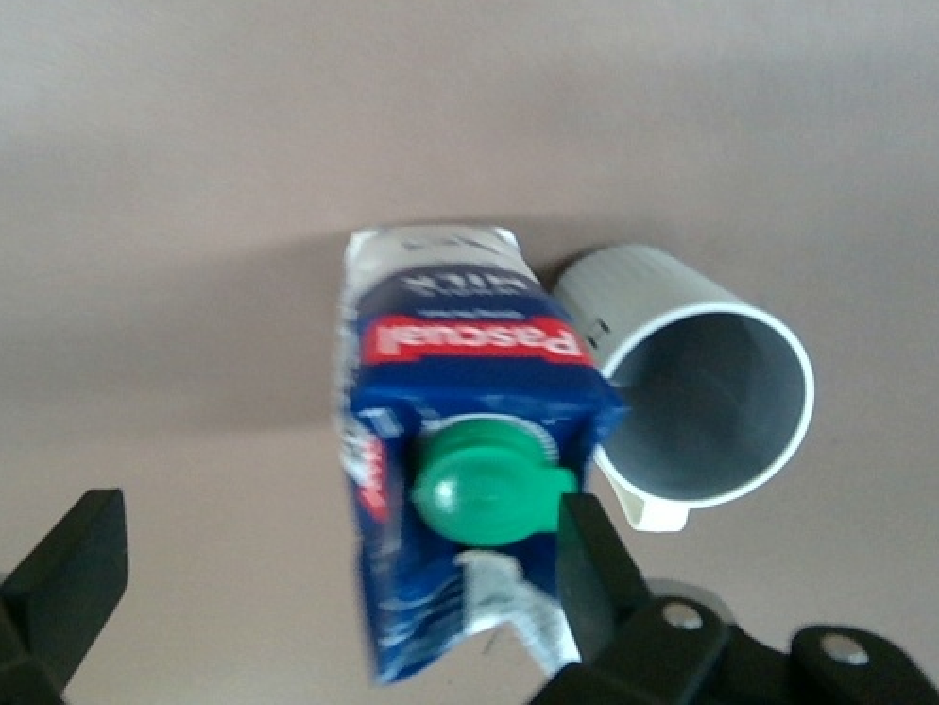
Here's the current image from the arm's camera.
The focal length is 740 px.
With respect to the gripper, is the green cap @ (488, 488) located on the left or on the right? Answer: Right
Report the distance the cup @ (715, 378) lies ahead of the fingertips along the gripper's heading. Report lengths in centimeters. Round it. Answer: About 16 cm
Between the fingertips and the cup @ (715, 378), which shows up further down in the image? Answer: The fingertips
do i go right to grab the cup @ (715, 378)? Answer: Yes
